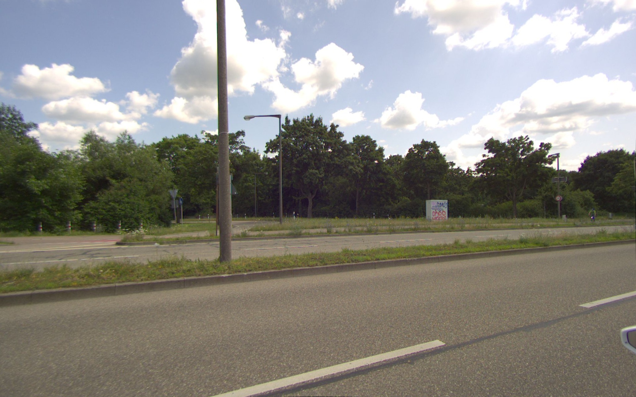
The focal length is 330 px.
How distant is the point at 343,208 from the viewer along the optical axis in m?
57.2

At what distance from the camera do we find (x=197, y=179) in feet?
103

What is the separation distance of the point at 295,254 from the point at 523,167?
154ft

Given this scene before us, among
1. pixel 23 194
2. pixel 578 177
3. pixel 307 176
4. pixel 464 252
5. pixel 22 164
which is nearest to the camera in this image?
pixel 464 252

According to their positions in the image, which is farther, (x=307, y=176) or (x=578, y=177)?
(x=578, y=177)

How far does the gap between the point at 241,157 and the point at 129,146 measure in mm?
10831

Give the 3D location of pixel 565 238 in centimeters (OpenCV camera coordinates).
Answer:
(867, 126, 1154)

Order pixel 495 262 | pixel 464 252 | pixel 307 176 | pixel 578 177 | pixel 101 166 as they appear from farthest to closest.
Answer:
pixel 578 177 > pixel 307 176 > pixel 101 166 > pixel 464 252 > pixel 495 262

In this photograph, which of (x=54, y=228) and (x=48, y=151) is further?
(x=54, y=228)

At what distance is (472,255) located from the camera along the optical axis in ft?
28.3

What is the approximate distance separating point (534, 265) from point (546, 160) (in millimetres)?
46159

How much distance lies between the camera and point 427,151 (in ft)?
159

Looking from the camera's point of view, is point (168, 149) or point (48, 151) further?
point (168, 149)

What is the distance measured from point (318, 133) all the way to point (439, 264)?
1510 inches

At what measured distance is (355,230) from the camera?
18.0 m

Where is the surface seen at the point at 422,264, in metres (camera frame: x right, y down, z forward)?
(2.30, 1.40, 7.38)

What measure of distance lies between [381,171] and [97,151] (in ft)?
125

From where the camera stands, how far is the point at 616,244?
452 inches

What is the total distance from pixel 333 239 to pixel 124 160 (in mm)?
24399

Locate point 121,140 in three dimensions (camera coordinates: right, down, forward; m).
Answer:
(-19.27, -5.64, 31.54)

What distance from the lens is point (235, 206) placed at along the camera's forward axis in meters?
76.7

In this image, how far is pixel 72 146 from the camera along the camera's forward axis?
28.6 metres

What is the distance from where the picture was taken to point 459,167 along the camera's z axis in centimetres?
6239
